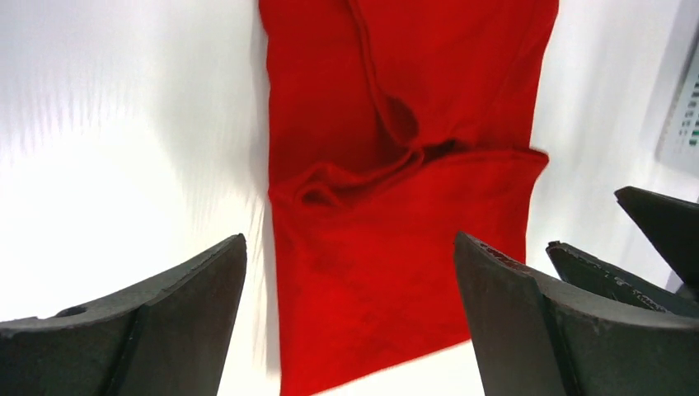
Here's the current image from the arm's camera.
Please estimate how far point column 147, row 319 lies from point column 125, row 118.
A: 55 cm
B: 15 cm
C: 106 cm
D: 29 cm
B
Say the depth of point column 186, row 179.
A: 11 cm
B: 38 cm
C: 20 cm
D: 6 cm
C
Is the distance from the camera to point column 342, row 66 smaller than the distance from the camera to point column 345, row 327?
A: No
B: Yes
B
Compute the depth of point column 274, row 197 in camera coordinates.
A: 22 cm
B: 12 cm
A
